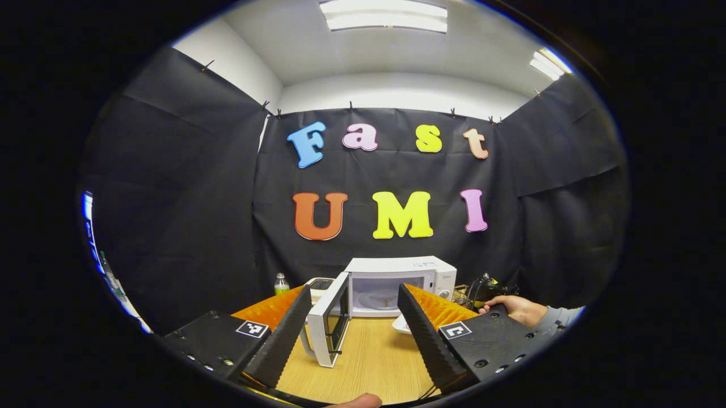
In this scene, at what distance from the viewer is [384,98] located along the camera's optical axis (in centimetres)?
138.3

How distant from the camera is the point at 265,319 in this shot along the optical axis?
0.078 m

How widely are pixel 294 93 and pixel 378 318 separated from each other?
239.7 cm

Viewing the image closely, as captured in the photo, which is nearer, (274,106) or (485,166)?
(485,166)

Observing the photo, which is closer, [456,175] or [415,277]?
[415,277]

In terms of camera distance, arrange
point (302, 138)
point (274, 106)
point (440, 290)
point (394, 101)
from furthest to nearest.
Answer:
point (274, 106) > point (394, 101) > point (302, 138) > point (440, 290)

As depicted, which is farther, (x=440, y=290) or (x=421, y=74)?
(x=421, y=74)

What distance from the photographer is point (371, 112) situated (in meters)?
1.090

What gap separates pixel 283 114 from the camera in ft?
3.542

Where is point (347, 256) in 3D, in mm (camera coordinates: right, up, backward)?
(-71, -304, -930)

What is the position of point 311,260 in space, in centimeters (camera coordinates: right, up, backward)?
(-26.5, -32.9, -91.5)

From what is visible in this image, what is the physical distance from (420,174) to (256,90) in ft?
6.291

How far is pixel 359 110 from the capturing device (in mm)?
1095

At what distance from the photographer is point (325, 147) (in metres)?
1.057

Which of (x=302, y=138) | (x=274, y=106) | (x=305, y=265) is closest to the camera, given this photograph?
(x=305, y=265)

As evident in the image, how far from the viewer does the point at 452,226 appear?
92.7 cm

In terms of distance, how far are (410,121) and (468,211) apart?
30.09 inches

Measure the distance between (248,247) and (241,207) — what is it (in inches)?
10.05

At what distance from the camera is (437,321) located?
8.0cm

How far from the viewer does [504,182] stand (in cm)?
93.6

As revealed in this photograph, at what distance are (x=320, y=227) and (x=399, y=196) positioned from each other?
0.476 meters

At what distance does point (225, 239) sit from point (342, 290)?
68.9 centimetres

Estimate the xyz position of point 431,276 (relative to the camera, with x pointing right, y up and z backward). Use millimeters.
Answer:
(243, -270, -546)
